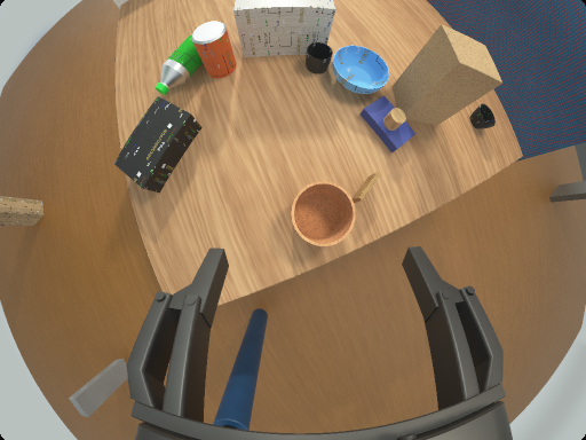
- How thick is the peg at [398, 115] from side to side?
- 0.032 metres
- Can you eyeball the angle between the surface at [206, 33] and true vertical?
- 89°
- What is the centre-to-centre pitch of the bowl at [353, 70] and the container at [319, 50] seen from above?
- 0.089 metres
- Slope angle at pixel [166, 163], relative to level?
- 90°
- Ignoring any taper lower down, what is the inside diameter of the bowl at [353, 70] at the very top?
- 0.115 metres
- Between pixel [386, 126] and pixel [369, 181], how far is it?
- 0.123 metres
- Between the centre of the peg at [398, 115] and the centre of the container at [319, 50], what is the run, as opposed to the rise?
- 0.201 metres
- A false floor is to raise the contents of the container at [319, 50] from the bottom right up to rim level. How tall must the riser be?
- 0.048 metres
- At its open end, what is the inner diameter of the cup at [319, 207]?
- 0.088 metres
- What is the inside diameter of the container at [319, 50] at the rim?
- 0.050 metres
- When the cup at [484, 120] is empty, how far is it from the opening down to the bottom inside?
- 0.048 metres
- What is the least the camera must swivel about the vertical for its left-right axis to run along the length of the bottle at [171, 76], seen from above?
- 59°
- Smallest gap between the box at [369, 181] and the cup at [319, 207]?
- 0.022 metres
